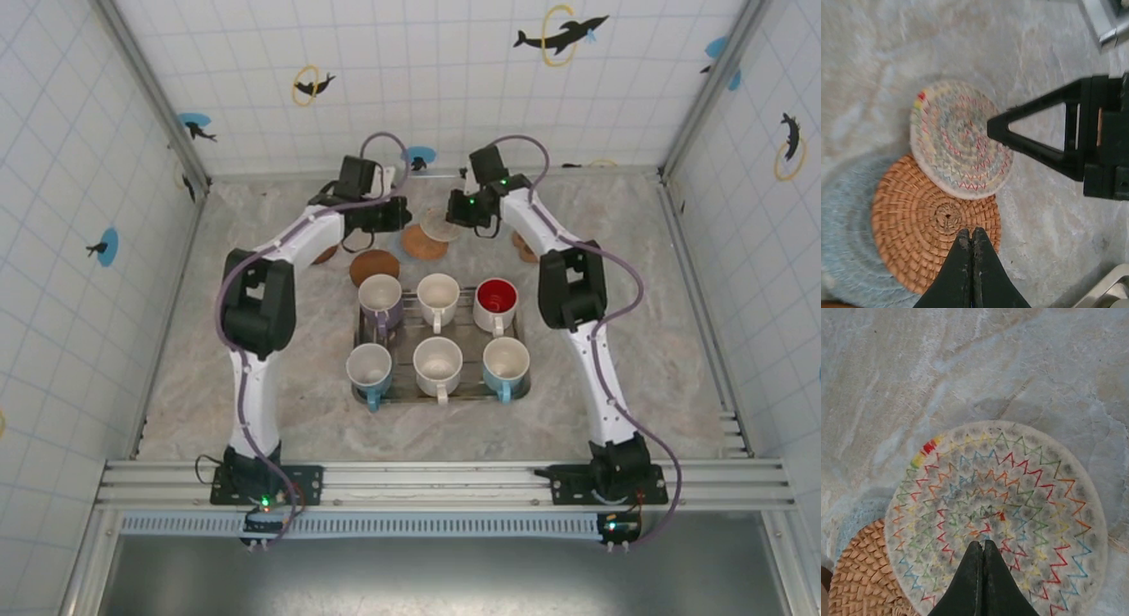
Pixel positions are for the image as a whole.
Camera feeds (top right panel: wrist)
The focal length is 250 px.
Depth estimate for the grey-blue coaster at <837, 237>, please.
roughly 0.16 m
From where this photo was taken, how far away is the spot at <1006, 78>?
roughly 0.27 m
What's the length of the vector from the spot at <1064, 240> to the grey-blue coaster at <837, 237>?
roughly 0.21 m
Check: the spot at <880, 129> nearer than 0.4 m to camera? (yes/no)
yes
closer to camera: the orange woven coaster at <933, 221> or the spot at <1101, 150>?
the spot at <1101, 150>
